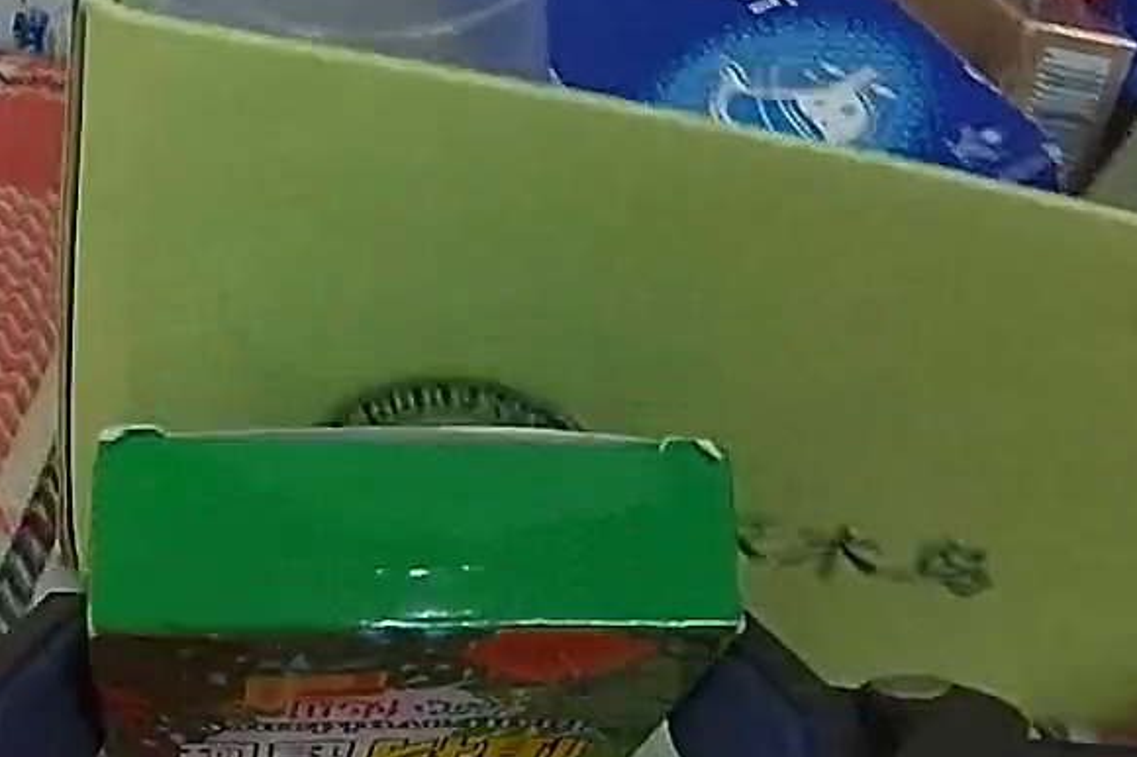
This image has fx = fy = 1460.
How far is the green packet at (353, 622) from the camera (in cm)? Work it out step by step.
Real size ≈ 5.2 cm
Endpoints: (88, 621), (739, 625)
Size in the image = √((739 − 88)² + (625 − 621)²) = 651 px
Depth = focal length × real size / size in the image = 1460 × 5.2 / 651 = 11.7 cm
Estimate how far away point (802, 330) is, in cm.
15.3
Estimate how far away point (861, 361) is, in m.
0.154
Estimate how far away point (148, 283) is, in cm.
15.4
